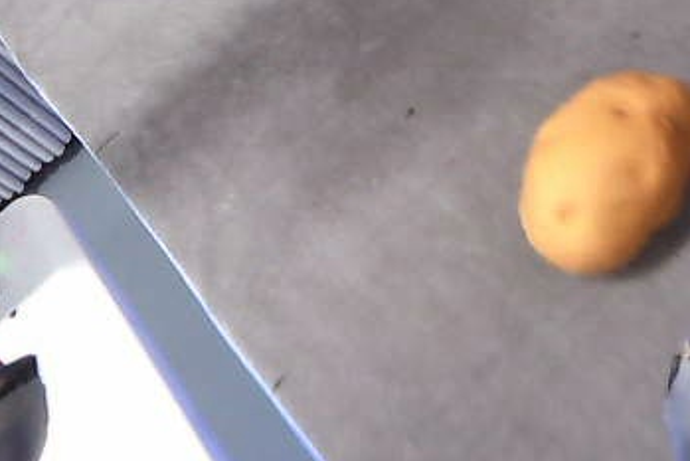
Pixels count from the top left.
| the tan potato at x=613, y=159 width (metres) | 0.07 |
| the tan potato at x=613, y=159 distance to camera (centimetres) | 36 |
